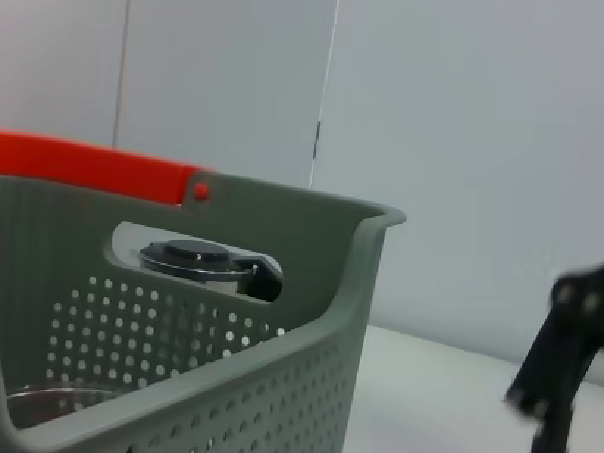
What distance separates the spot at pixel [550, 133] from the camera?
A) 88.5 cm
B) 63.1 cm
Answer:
A
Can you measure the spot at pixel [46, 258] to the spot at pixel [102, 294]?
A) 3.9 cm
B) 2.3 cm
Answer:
A
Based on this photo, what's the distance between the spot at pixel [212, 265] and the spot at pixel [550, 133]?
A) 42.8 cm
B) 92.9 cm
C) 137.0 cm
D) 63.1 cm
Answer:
A
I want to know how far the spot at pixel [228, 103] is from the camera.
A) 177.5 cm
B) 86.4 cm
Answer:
B
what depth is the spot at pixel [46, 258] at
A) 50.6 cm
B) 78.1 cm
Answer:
A
